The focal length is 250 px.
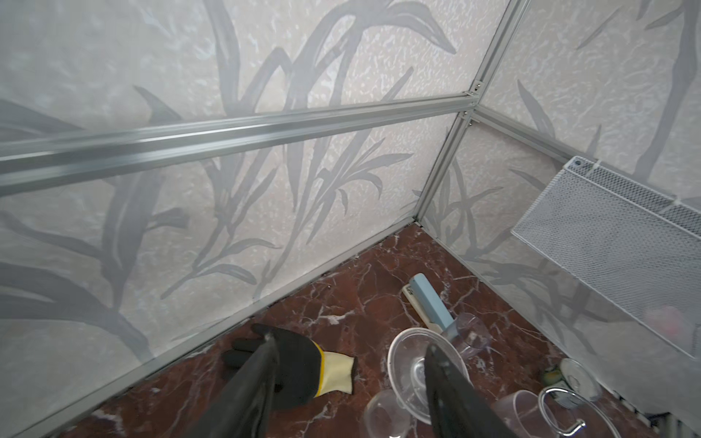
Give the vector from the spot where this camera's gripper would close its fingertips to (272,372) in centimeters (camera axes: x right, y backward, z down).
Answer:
(-2.8, 0.2, 0.3)

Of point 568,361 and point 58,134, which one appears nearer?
point 58,134

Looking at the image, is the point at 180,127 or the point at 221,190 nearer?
the point at 180,127

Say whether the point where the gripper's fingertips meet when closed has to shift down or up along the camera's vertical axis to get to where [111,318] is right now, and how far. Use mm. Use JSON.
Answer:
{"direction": "down", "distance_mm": 87}

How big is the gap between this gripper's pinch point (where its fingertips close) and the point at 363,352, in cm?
47.8

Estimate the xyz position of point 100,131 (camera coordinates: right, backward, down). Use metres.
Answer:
(-0.236, -0.233, -0.077)

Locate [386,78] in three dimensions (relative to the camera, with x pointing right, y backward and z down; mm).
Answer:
(67, -440, -234)

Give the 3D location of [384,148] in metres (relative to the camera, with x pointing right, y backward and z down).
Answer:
(0.081, -0.564, -0.150)

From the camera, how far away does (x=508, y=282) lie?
2.455 feet

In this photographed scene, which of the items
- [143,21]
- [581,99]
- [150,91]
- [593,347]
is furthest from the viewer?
[593,347]

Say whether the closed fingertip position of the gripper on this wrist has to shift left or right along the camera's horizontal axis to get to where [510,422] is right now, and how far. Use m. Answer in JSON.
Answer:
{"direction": "right", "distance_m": 0.203}

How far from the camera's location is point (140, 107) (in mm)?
244

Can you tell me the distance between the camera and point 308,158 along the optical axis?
16.99 inches

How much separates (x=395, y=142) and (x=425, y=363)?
543 mm

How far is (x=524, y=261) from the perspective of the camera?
0.695m

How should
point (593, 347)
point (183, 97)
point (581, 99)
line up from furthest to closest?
1. point (593, 347)
2. point (581, 99)
3. point (183, 97)

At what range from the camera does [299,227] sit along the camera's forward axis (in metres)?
0.528

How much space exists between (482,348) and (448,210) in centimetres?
40.5

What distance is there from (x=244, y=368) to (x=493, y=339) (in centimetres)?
69.1

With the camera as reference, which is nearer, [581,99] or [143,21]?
[143,21]

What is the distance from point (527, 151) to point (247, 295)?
74.2 cm

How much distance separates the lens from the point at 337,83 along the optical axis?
381 millimetres

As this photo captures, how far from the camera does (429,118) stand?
2.022 feet

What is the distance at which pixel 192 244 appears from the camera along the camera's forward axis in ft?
1.235

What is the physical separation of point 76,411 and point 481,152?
0.969m

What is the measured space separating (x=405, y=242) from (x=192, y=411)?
61.5 centimetres

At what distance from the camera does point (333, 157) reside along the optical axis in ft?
1.542
